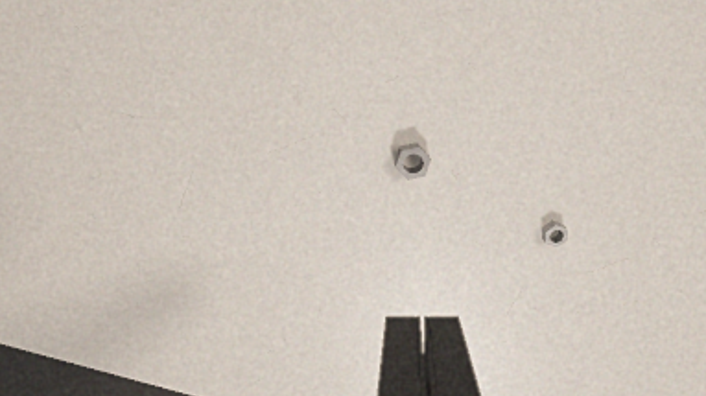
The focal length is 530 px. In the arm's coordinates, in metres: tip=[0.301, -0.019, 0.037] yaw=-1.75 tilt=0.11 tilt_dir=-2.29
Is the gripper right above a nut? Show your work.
Nut: pixel (415, 170)
Spot straight below the gripper: (380, 166)
Offset right in the picture ≈ 0.013 m
Offset up in the picture ≈ -0.001 m
Picture right, in the arm's axes = (cos(yaw), sin(yaw)) = (cos(-1.75), sin(-1.75)) = (-0.178, -0.984)
Picture up, in the arm's axes = (-sin(yaw), cos(yaw)) = (0.984, -0.178)
Move = offset right × picture right + offset up × picture up = 0.013 × (-0.178, -0.984) + (-0.001) × (0.984, -0.178) = (-0.003, -0.013) m
Goal = tip + move = (0.301, -0.019) + (-0.003, -0.013) = (0.298, -0.032) m
Distance to move = √((-0.003)² + (-0.013)²) = 0.013 m
Lined up (within 0.02 m)? 0.013 < 0.02, so yes
